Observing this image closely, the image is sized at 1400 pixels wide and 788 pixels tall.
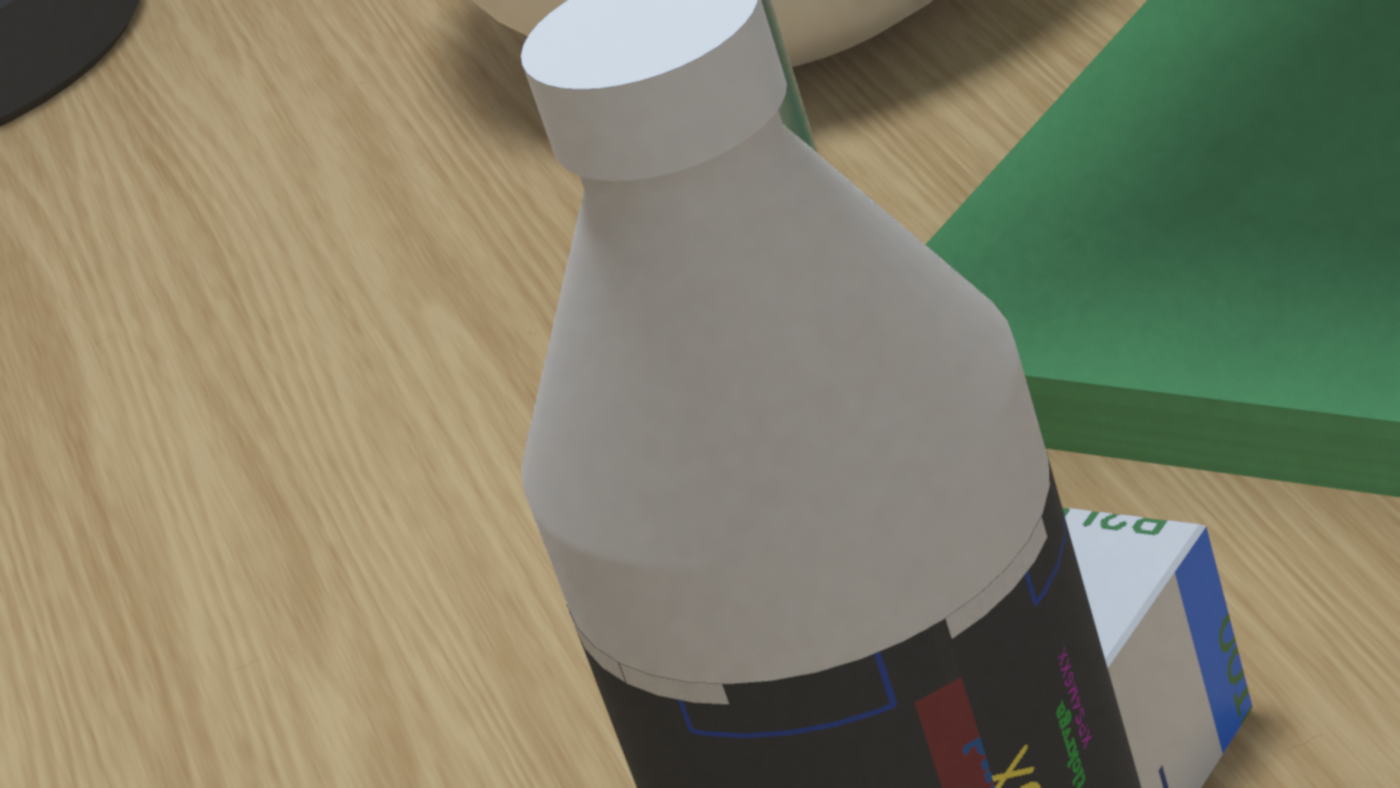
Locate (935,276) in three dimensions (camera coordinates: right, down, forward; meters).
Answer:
(0.030, -0.015, 0.442)

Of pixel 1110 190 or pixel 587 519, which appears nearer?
pixel 587 519

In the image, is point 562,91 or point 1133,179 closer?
point 562,91

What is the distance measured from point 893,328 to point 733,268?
22mm

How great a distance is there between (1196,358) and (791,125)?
0.283 feet

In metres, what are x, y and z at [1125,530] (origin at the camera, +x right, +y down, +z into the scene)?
(0.069, 0.022, 0.567)

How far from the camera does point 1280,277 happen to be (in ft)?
2.160

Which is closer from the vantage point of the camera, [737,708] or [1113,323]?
[737,708]

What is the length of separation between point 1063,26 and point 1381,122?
0.124m

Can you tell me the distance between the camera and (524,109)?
0.847m

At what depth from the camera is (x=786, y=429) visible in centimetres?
42.4

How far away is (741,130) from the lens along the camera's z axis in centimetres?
41.9

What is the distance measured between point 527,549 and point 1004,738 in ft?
0.815

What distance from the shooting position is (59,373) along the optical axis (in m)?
0.802

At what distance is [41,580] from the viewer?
72.9 cm

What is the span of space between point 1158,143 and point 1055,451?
8.4cm

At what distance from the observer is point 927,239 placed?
2.432 feet

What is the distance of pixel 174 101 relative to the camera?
908 mm

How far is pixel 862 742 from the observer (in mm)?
441

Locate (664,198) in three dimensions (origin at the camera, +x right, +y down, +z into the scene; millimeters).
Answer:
(-4, -24, 422)

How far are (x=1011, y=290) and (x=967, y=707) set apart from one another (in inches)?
9.71
